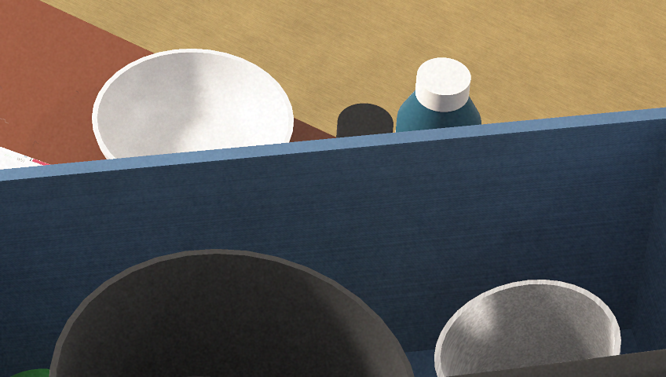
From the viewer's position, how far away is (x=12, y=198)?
4.857 feet

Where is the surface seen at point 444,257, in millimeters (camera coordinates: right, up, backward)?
(60, -37, -1573)

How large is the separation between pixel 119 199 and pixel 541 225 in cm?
23.3

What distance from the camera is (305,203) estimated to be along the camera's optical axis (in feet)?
4.993

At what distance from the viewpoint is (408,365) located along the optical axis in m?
1.354

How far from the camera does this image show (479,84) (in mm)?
2719

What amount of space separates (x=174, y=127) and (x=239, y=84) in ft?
0.153

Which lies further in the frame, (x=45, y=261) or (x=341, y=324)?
(x=45, y=261)

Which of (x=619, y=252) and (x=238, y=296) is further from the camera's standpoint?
(x=619, y=252)

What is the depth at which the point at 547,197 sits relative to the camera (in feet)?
5.094

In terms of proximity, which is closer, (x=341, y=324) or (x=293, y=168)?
(x=341, y=324)

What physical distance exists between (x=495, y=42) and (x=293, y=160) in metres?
1.279

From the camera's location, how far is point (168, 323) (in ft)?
4.629

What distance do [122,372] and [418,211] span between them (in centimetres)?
20.6

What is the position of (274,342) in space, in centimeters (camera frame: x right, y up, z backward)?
(-2.8, -7.5, -142.3)

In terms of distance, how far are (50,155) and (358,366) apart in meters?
0.385

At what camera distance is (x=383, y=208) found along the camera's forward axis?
5.039 ft

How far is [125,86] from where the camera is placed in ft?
5.671

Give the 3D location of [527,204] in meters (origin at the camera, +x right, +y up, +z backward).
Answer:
(0.103, -0.009, -1.554)

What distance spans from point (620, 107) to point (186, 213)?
1247mm

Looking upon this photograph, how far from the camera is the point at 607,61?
9.018ft
